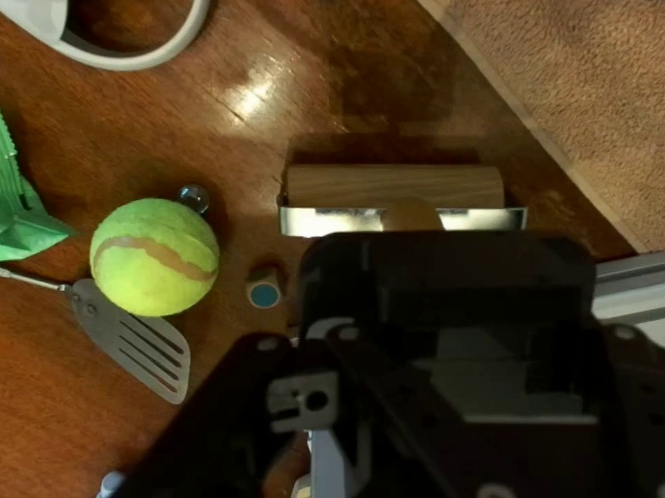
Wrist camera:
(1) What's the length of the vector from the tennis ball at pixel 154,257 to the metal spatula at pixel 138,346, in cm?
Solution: 9.2
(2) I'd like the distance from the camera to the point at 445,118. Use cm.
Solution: 28.3
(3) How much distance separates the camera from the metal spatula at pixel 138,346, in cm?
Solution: 31.9
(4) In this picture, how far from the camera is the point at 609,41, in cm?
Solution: 26.4
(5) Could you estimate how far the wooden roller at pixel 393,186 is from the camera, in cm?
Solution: 26.2
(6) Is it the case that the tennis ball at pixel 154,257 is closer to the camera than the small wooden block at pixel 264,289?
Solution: yes
